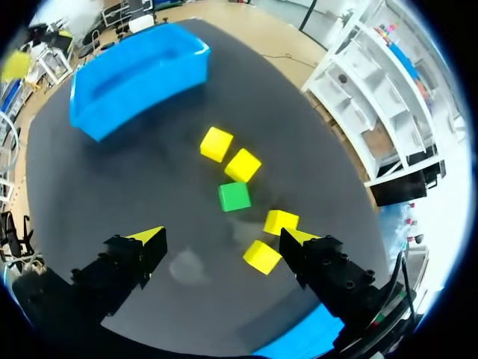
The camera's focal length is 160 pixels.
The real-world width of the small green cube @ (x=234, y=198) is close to 3.2 cm.
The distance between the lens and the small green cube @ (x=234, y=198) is 17.3 cm.
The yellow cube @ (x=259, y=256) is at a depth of 15.7 cm.
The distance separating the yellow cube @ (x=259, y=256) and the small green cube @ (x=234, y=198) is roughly 7.1 cm.
